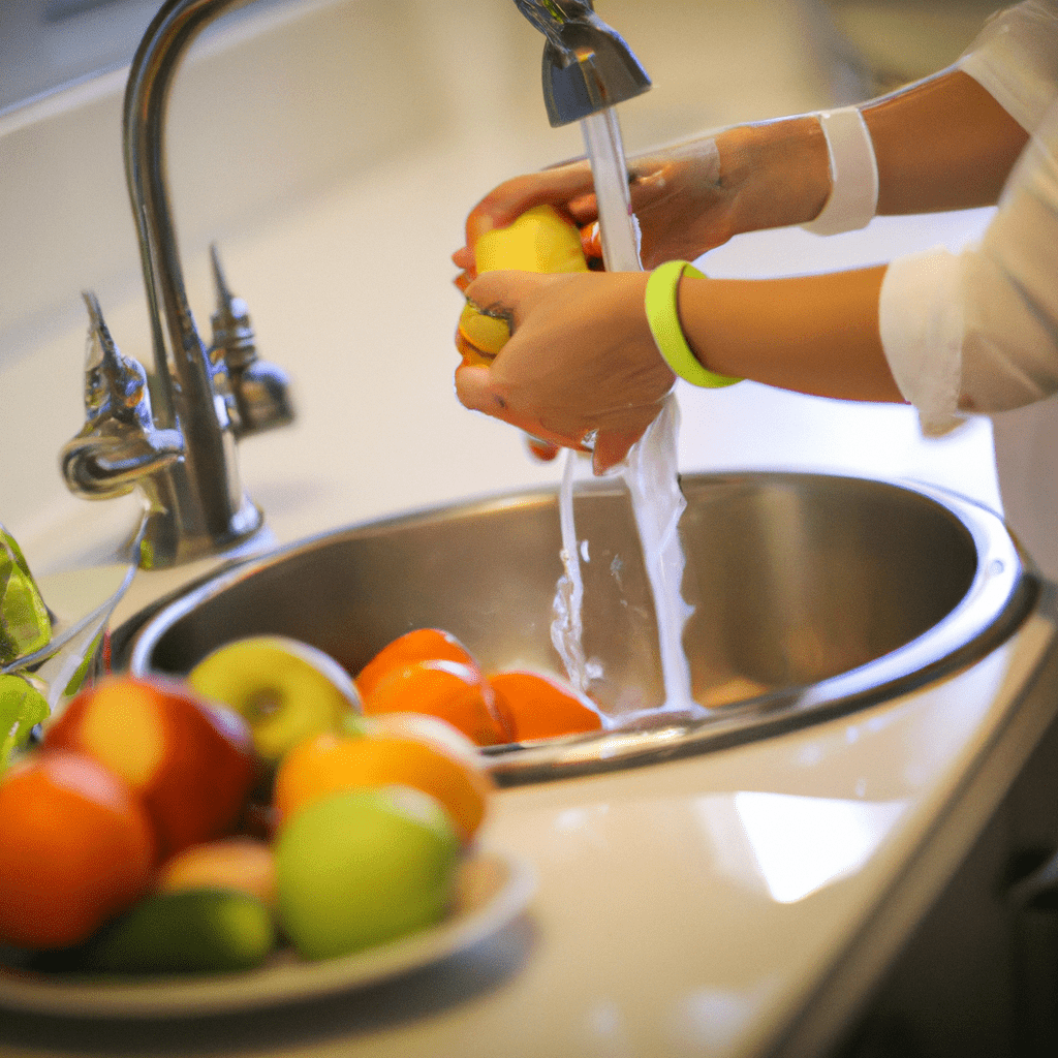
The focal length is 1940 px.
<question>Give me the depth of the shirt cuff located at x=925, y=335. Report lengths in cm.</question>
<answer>85.1</answer>
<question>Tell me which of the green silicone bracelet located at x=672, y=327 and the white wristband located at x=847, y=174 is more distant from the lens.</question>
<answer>white wristband</answer>
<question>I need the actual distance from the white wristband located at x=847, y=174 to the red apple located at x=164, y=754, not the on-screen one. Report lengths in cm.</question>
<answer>65.8</answer>
